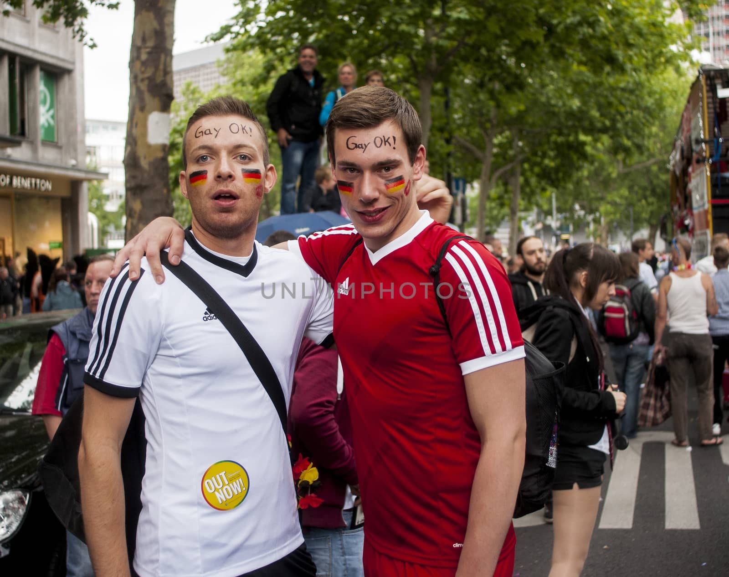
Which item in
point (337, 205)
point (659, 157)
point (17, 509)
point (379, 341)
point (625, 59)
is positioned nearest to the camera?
point (379, 341)

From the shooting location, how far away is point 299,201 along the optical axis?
9.31m

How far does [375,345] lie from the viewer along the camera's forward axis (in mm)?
2123

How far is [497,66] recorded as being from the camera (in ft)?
51.3

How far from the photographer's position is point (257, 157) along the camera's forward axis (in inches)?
96.6

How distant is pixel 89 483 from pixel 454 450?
0.97 metres

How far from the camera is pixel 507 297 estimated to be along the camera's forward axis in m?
2.05

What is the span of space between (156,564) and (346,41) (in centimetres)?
1335

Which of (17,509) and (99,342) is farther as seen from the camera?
(17,509)

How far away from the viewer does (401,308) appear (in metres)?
2.09

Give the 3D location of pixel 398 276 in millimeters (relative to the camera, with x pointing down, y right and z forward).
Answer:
(-33, 91, 2135)

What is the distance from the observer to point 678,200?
19734 mm

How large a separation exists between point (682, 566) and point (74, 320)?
13.3ft

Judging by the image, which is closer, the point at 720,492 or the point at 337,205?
the point at 720,492

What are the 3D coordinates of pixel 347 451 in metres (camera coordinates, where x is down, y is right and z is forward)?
(0.60, -0.06, 2.95)

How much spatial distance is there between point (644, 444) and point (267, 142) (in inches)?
280

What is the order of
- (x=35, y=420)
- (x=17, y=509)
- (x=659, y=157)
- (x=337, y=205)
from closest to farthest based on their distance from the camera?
1. (x=17, y=509)
2. (x=35, y=420)
3. (x=337, y=205)
4. (x=659, y=157)

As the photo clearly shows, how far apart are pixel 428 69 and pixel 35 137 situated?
1588 centimetres

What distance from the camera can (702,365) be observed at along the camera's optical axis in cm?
824

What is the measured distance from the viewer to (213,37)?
15578 mm

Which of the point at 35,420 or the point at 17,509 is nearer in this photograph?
the point at 17,509

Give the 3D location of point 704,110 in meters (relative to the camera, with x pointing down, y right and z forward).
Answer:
(-2.94, 5.63, 13.19)

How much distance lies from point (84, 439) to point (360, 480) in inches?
30.5
